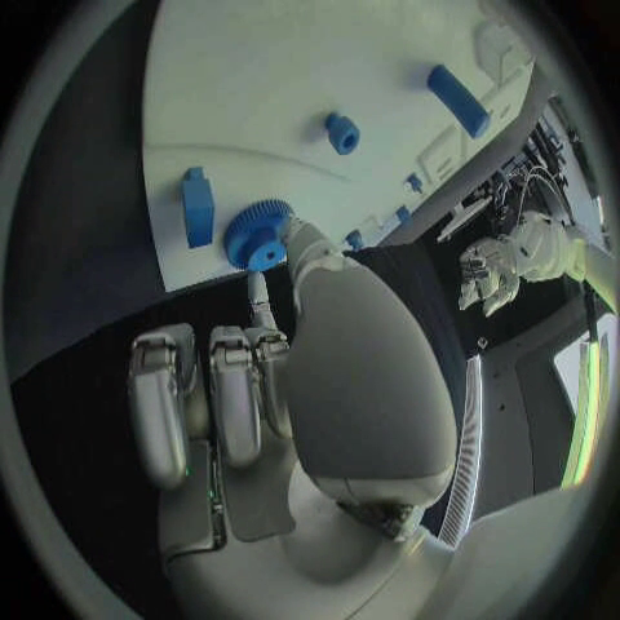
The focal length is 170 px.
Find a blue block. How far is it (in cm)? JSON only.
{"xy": [196, 208], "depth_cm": 6.0}
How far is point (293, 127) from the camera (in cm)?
6.6
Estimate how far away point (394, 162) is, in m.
0.134
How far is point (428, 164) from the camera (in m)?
0.145
